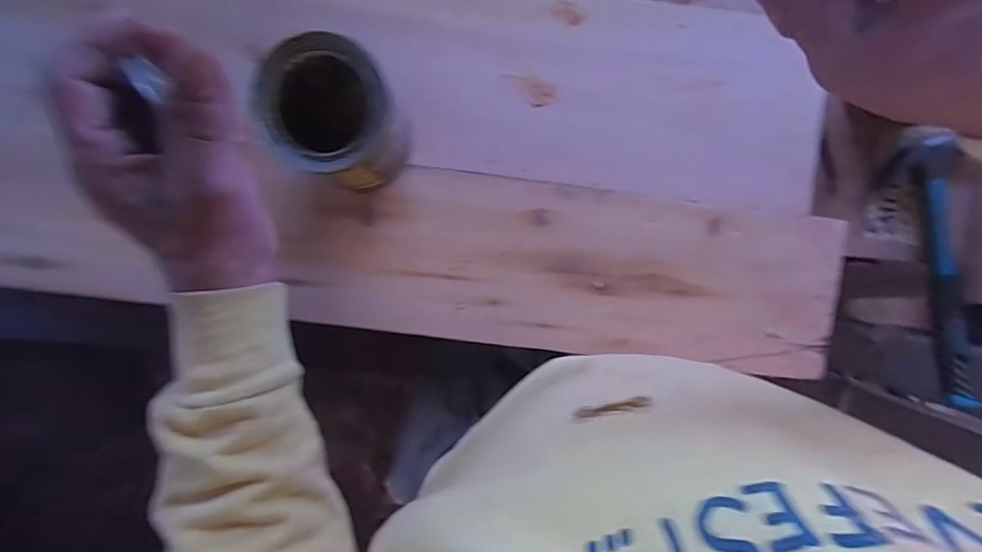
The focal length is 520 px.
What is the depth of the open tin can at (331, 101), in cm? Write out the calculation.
Edge pixels: (253, 114), (405, 115)
Physical size ≈ 10.8 cm
Size in pixels = √((405 - 253)² + (115 - 114)²) = 152 px
Distance from the camera = focal length · physical size / size in pixels = 520 · 10.8 / 152 = 36.9 cm
